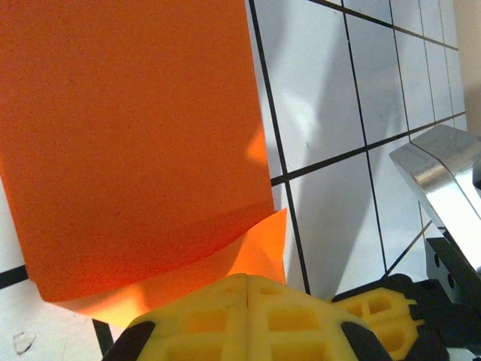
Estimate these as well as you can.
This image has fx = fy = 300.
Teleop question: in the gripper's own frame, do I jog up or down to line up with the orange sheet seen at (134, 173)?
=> up
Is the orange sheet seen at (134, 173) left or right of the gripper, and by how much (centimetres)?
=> 3.6 cm left
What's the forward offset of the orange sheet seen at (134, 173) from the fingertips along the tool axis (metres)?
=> ~0.020 m
